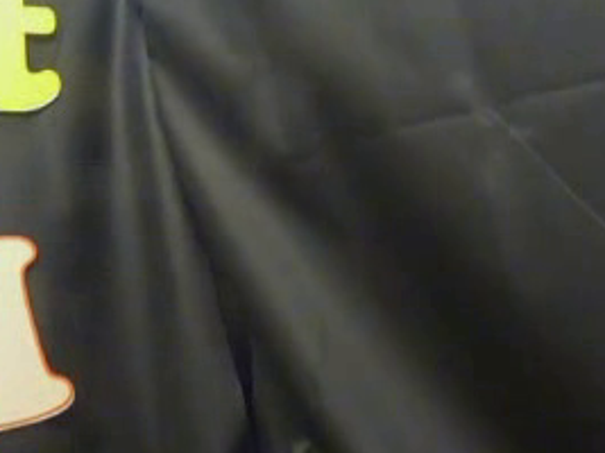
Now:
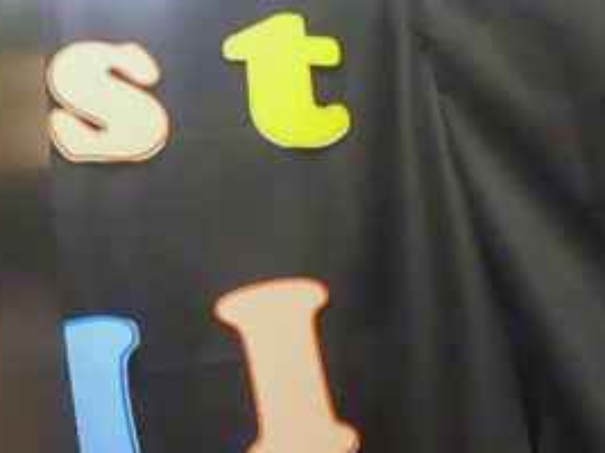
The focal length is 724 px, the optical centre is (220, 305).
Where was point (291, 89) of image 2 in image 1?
[5, 56]
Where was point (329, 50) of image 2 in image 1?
[45, 19]
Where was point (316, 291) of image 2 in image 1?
[23, 248]
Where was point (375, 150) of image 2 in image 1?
[84, 113]
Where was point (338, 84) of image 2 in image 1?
[52, 52]
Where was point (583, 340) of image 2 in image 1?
[281, 284]
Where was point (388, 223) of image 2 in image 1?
[96, 181]
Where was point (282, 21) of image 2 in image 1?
out of view
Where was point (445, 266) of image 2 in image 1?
[149, 223]
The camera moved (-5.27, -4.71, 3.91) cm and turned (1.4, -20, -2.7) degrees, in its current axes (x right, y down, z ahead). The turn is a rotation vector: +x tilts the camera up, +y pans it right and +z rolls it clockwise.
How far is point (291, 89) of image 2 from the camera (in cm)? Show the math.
Match in image 1: (5, 56)
Lens distortion: too large to triangulate
Depth by eye ~ 112.4 cm
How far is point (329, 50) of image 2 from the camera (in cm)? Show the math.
Match in image 1: (45, 19)
Lens distortion: too large to triangulate
Depth by eye ~ 116.9 cm
